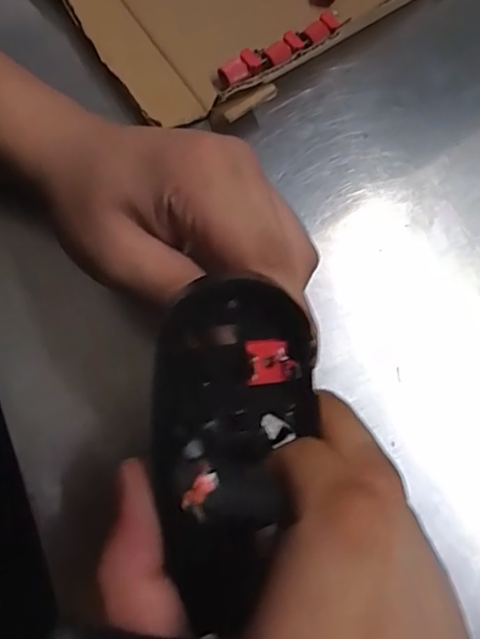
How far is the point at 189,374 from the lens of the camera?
0.179m

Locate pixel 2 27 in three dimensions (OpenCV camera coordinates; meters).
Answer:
(-0.155, -0.192, 0.331)

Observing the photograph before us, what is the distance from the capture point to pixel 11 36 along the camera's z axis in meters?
0.333

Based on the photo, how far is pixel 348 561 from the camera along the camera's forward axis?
0.431 ft

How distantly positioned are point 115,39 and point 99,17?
1.9 centimetres

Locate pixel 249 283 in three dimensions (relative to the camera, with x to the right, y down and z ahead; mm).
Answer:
(3, -13, 166)

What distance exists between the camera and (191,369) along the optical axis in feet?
0.585

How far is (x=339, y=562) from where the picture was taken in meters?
0.131

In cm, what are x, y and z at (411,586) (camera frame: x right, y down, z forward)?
(4.2, 6.2, 15.2)

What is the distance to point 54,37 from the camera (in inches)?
13.13

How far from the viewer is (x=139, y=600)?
16.9 cm

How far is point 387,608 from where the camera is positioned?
145 millimetres

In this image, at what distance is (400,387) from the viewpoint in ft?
0.919
